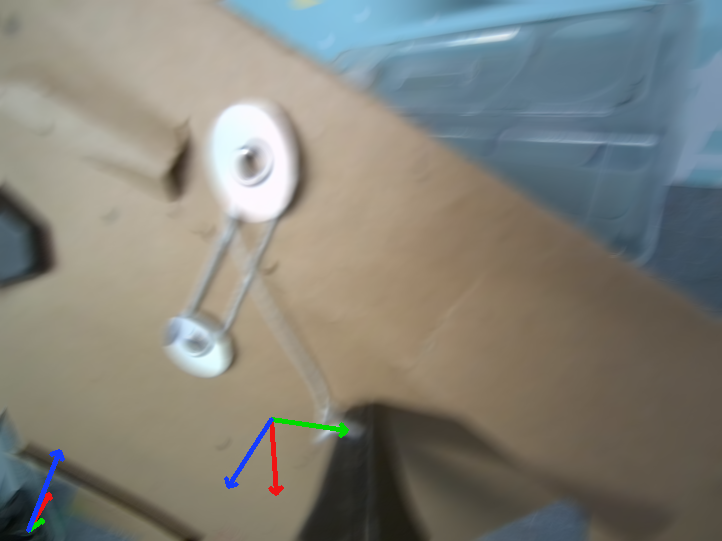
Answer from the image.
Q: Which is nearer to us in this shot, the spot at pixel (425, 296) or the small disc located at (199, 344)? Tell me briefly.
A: Closer: the spot at pixel (425, 296)
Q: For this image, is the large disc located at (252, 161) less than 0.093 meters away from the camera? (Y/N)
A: Y
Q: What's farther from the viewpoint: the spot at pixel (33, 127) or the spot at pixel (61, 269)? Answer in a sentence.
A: The spot at pixel (61, 269) is the farther one.
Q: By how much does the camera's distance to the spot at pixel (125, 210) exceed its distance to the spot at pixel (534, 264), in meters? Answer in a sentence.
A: The spot at pixel (125, 210) is 0.026 meters farther back.
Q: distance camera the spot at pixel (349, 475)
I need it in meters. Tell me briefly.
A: 0.072 meters.
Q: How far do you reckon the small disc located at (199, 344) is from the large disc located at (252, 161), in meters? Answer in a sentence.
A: That's roughly 0.069 meters.
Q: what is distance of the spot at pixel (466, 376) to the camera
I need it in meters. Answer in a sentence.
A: It's 0.085 meters away.
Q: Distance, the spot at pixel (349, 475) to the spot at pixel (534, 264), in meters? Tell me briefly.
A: Estimated: 0.062 meters.
